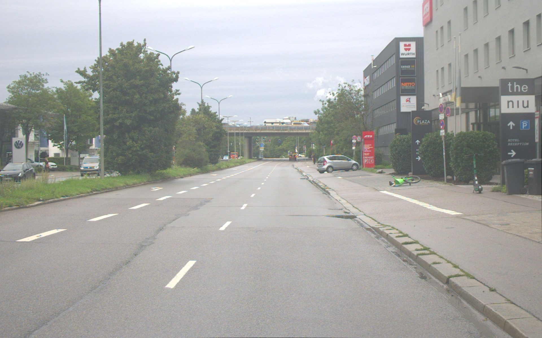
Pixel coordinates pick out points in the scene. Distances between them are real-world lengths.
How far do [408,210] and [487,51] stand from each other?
36.7 metres

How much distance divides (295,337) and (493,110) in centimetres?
5312

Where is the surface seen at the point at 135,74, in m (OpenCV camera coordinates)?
(-7.78, -5.29, 56.42)

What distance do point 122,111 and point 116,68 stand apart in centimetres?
284

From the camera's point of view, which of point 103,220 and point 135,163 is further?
point 135,163

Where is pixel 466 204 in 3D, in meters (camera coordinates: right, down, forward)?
(5.31, 1.06, 26.10)

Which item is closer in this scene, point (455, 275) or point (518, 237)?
point (455, 275)

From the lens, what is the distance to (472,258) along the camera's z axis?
1305 centimetres

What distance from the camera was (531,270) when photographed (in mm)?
11727

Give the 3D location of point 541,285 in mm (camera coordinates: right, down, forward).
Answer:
(2909, 1271, 10317)

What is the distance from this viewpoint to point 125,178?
159 feet

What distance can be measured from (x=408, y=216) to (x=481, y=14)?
41.5m

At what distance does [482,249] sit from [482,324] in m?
5.63

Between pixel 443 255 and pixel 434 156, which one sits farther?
pixel 434 156

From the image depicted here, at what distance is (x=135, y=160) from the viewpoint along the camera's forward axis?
184 feet

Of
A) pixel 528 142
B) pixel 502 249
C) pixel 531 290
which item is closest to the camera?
pixel 531 290

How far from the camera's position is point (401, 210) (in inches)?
1023

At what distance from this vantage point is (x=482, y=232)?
56.3ft

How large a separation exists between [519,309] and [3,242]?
10.7m

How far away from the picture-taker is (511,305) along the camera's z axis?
9.13 metres

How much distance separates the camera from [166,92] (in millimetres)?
56802

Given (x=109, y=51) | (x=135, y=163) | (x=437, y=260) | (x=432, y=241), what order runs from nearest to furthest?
1. (x=437, y=260)
2. (x=432, y=241)
3. (x=109, y=51)
4. (x=135, y=163)

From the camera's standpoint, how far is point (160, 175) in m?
56.1
